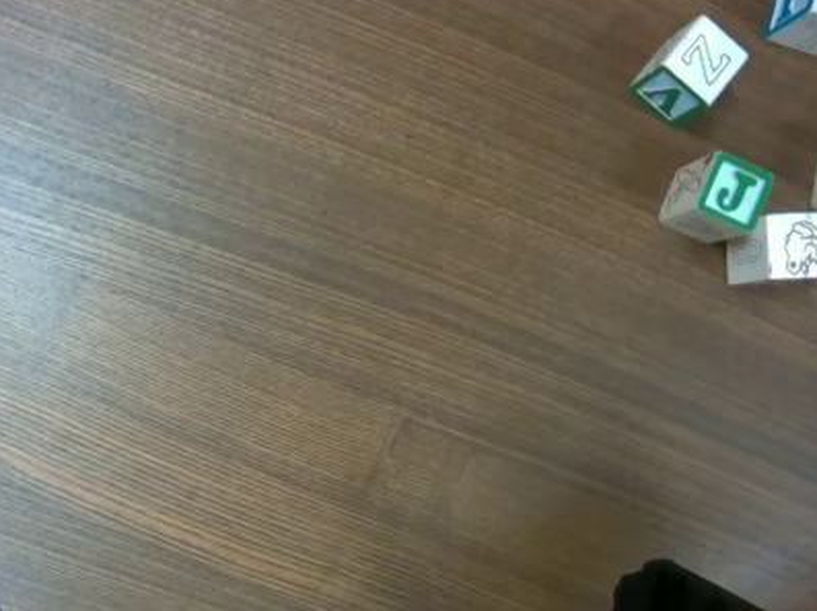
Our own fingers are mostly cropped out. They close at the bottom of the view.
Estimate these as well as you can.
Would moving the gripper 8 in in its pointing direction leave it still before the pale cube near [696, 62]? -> Yes
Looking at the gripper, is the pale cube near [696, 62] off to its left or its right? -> Right
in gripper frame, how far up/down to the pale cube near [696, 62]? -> 2.4 in up
